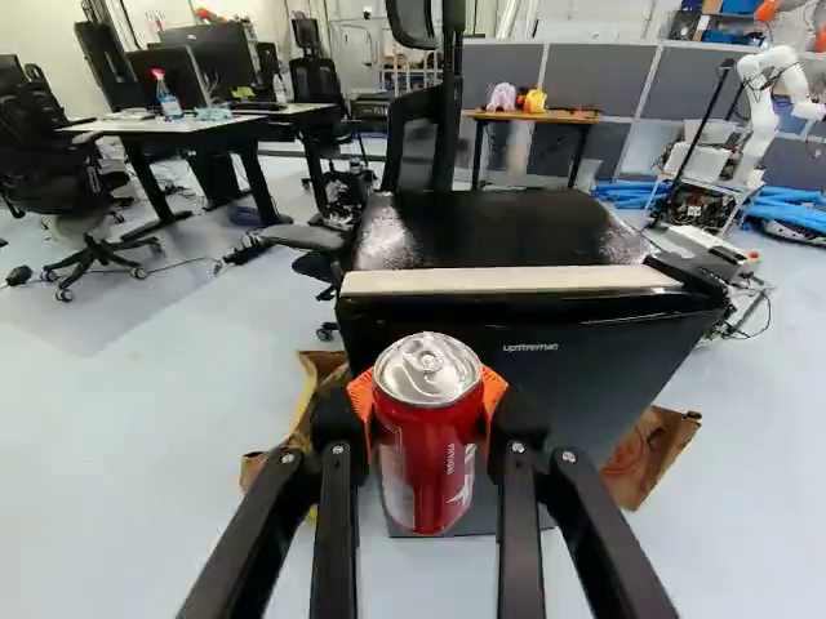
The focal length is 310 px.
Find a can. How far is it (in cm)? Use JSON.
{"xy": [425, 463], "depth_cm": 15.1}
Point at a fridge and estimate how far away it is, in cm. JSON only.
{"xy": [549, 400], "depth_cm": 45.5}
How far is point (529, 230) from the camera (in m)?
0.525
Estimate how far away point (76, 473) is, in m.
0.982
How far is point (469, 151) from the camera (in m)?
3.251
